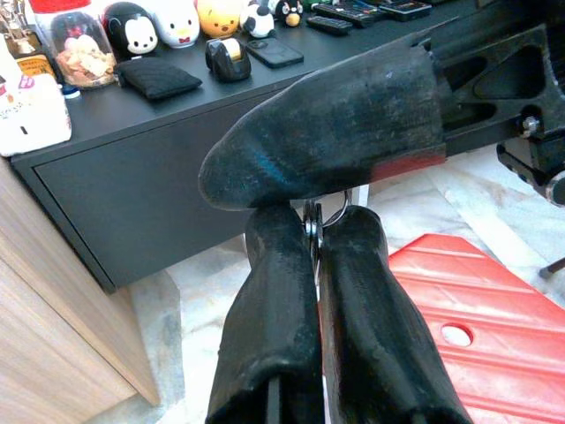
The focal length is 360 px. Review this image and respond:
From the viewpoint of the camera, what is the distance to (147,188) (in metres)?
0.625

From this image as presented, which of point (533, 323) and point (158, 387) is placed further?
point (158, 387)

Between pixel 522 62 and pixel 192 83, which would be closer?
pixel 522 62

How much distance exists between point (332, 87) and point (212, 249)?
1039 millimetres

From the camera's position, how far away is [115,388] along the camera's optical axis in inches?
25.77

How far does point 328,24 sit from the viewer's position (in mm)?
806

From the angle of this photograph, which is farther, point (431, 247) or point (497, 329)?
point (431, 247)

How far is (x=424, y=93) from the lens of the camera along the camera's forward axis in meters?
0.073

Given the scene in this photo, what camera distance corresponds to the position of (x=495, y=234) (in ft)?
3.403

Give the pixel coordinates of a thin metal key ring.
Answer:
(340, 204)

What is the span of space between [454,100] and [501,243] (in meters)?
1.114

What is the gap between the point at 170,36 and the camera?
2.546 feet

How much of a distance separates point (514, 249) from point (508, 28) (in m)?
1.110

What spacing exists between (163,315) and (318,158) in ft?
3.106

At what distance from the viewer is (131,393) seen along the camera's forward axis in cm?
69.7

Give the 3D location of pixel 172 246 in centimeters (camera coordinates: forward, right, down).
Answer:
(73.5, -23.0, 7.0)

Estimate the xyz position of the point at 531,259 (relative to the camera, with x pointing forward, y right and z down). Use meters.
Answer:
(0.964, 0.681, 0.126)

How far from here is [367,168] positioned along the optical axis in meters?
0.086
